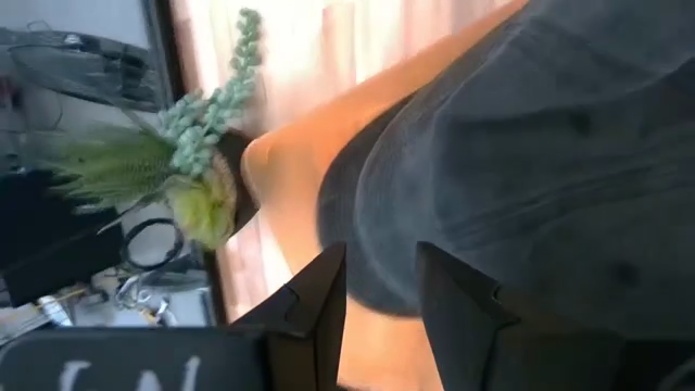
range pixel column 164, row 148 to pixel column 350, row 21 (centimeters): 16
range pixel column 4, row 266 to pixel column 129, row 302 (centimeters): 80
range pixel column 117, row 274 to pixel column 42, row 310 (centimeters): 88
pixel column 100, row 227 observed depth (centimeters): 205
